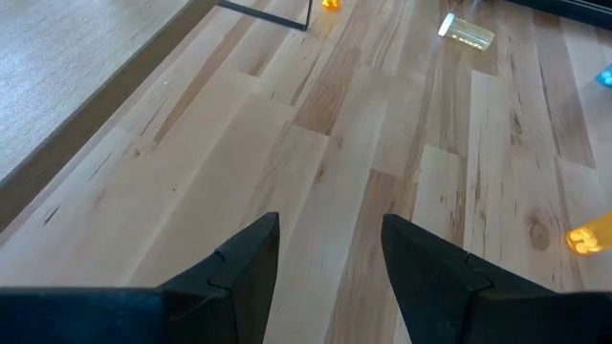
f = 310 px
For this image, determine the depth of the orange bottle at pixel (589, 238).
[a] 15 cm [b] 25 cm
b
Looking at the image, is the orange bottle at pixel (589, 238) situated on the gripper's left or right?
[a] left [b] right
b
